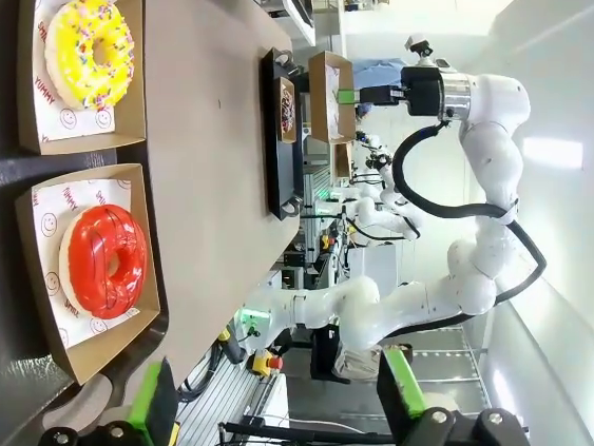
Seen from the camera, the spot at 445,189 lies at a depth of 4.5 m.
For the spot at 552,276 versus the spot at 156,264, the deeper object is the spot at 552,276.
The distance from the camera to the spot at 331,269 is 2.9 m.
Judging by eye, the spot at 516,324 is 3.4 m from the camera.
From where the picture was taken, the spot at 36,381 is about 0.2 m away.
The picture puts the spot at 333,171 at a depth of 2.6 m.
